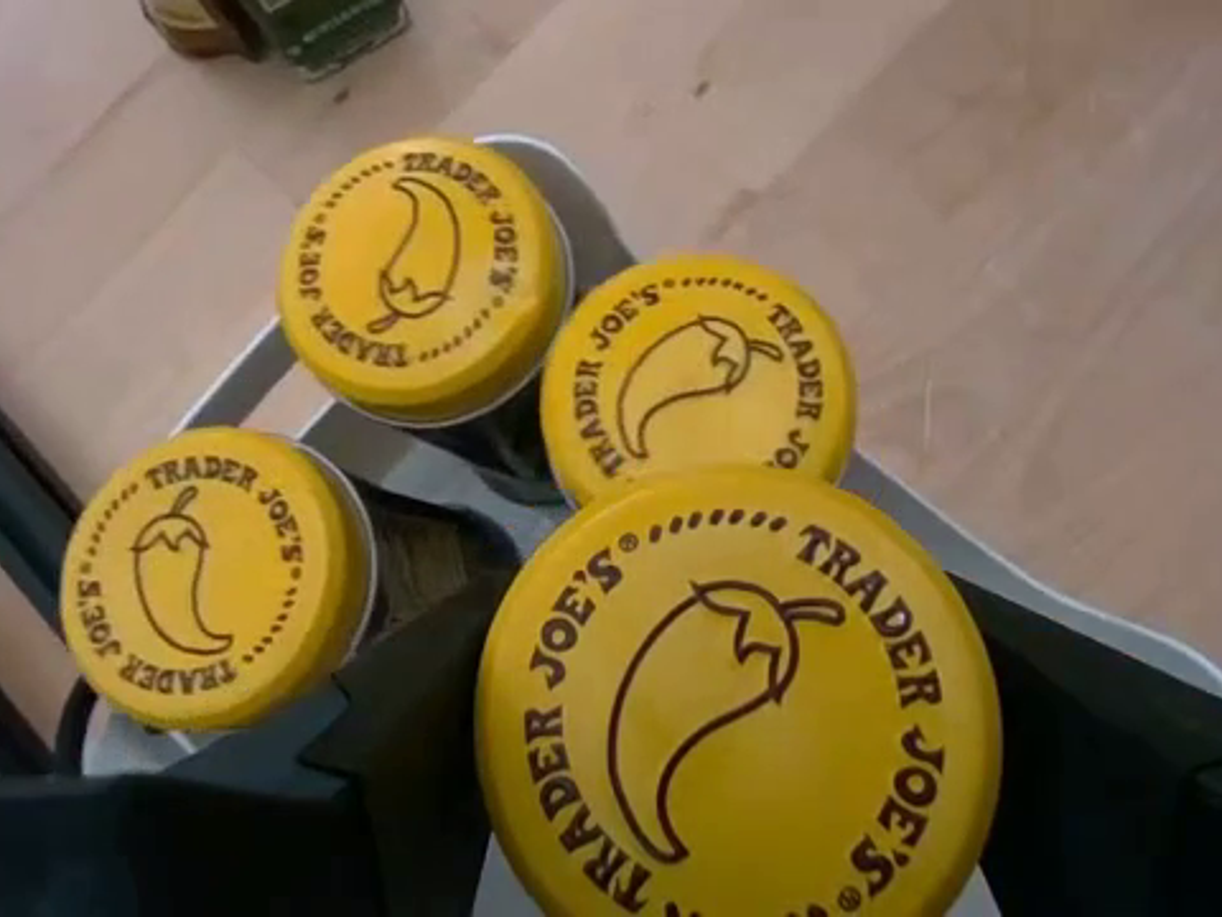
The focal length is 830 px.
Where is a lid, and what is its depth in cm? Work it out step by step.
Pixel: (737, 709)
Edges: (479, 690), (994, 690)
Size in the image = 994 − 479 = 515 px
Physical size ≈ 4.7 cm
Depth = focal length × physical size ÷ size in the image = 830 × 4.7 ÷ 515 = 7.6 cm
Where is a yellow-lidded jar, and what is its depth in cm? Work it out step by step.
Pixel: (698, 373)
Edges: (543, 387), (848, 359)
Size in the image = √((848 − 543)² + (387 − 359)²) = 306 px
Physical size ≈ 4.5 cm
Depth = focal length × physical size ÷ size in the image = 830 × 4.5 ÷ 306 = 12.2 cm
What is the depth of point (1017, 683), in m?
0.076
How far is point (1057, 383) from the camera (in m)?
0.229
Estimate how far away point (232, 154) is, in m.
0.265
